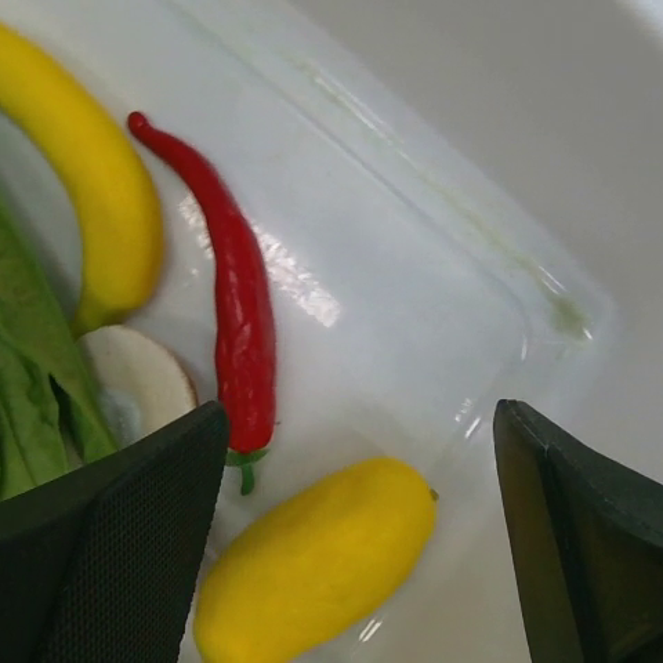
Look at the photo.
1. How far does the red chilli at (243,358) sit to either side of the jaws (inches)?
2.2 left
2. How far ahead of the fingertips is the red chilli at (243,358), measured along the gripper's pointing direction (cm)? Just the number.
7.8
